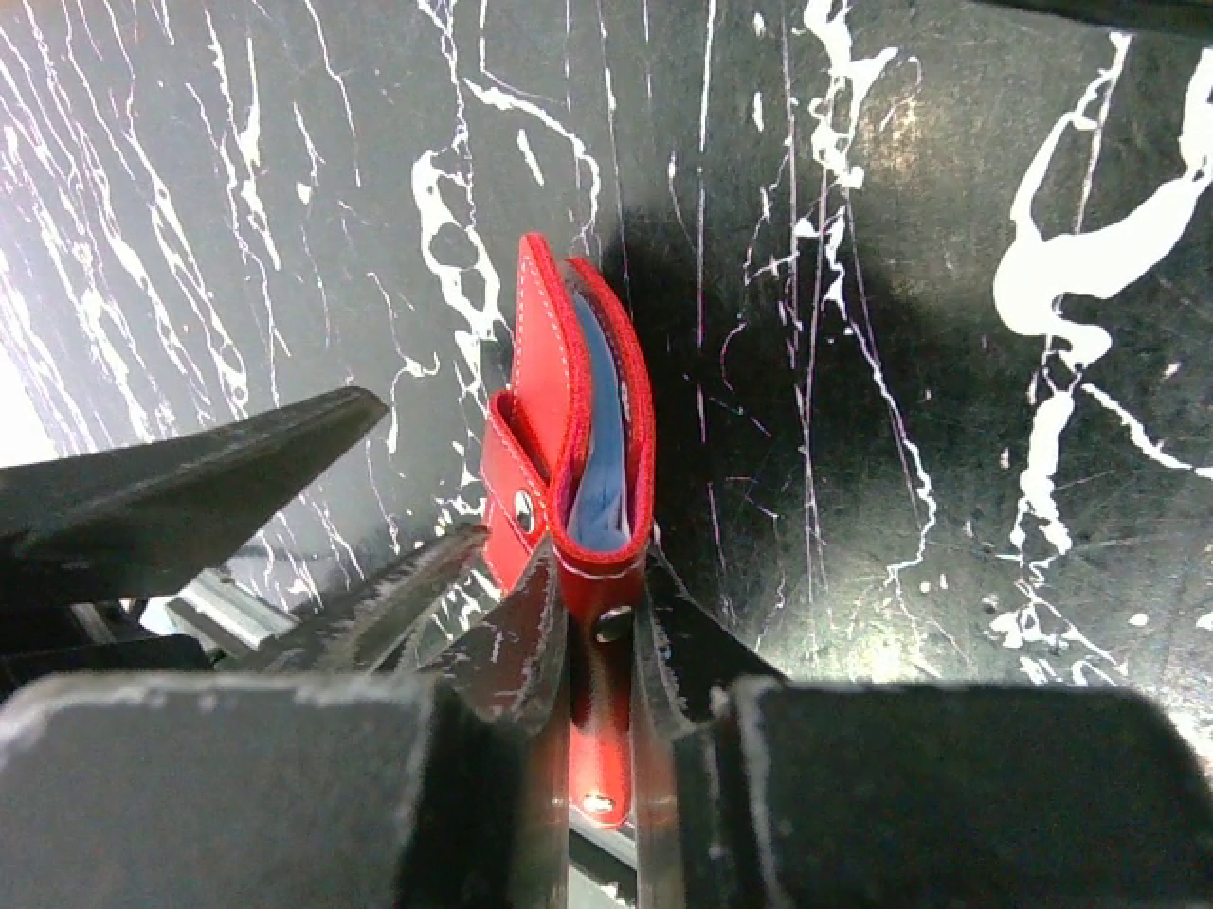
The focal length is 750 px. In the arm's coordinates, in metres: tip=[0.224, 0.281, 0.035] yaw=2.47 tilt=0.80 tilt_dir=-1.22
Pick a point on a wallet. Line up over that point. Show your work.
Wallet: pixel (571, 434)
Spot straight below the gripper: (675, 512)
Error right in the image: about 0.010 m (measured in the arm's xy plane; from this camera angle, the point appears left of the landing spot)
Error up in the image: about 0.037 m
Image right, in the arm's axes = (cos(yaw), sin(yaw)) = (cos(2.47), sin(2.47)) = (-0.783, 0.622)
Image up, in the arm's axes = (-sin(yaw), cos(yaw)) = (-0.622, -0.783)
Move = error right * image right + error up * image up = 0.010 * (-0.783, 0.622) + 0.037 * (-0.622, -0.783) = (-0.031, -0.023) m
New position = tip + move = (0.224, 0.281) + (-0.031, -0.023) = (0.193, 0.258) m
Distance to move = sqrt((-0.031)^2 + (-0.023)^2) = 0.039 m
Lined up already (within 0.02 m)? 0.039 >= 0.02, so no
